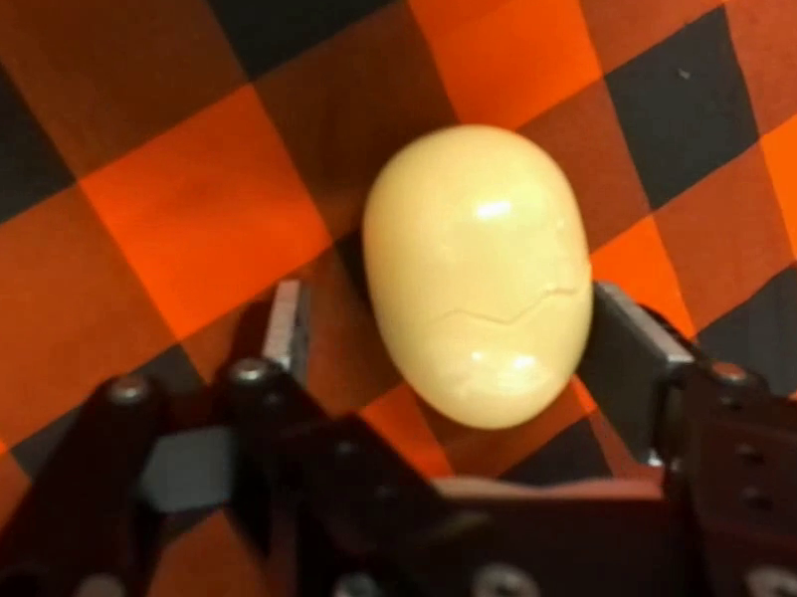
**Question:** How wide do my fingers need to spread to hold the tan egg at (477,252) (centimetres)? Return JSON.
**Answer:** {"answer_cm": 4.2}

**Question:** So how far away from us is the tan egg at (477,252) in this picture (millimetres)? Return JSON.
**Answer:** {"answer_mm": 132}

